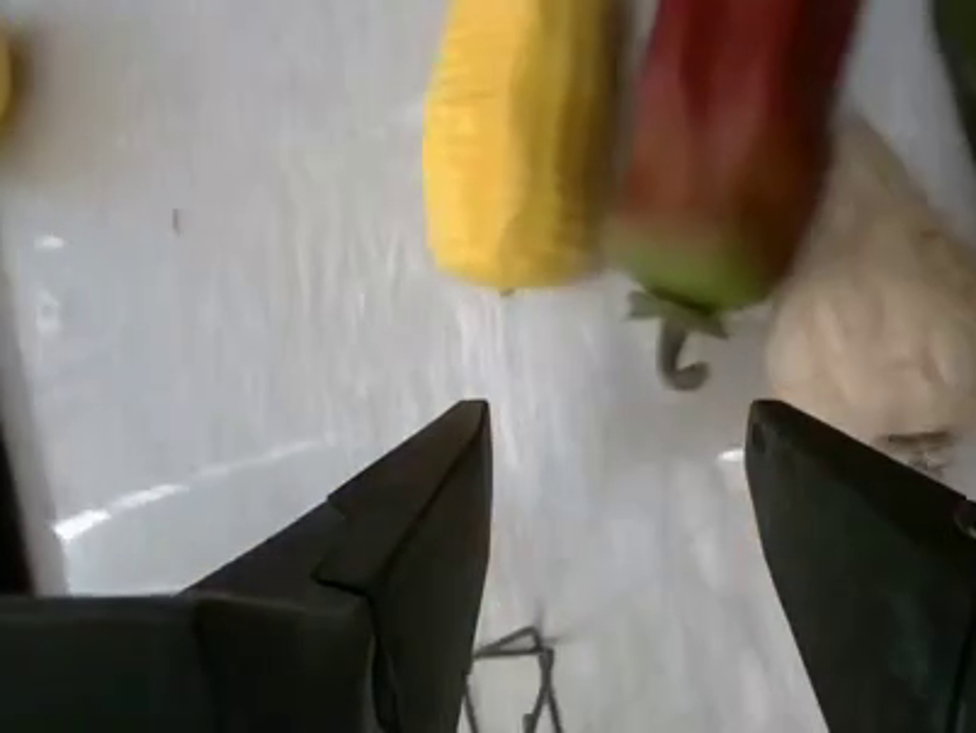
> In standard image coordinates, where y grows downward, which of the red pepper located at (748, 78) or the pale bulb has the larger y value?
the pale bulb
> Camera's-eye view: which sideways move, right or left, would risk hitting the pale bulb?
right
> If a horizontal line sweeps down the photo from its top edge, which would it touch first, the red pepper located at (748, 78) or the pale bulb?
the red pepper
